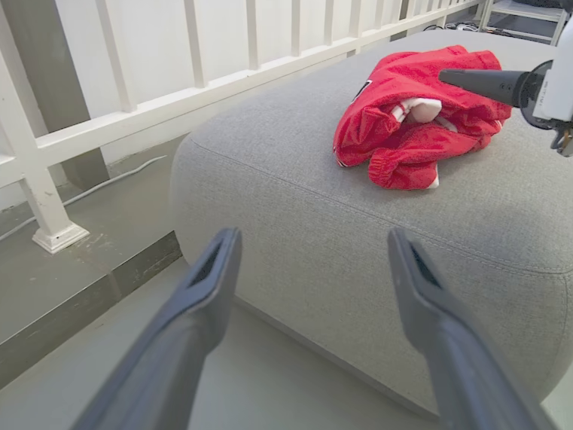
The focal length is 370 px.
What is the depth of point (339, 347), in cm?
46.2
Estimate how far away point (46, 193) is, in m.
0.61
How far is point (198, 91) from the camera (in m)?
0.81
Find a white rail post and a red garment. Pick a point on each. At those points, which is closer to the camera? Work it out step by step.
White rail post: at (56, 233), depth ≈ 65.2 cm
Red garment: at (451, 124), depth ≈ 39.4 cm
Compare the depths: 39.4 < 65.2
Closer to the camera: red garment
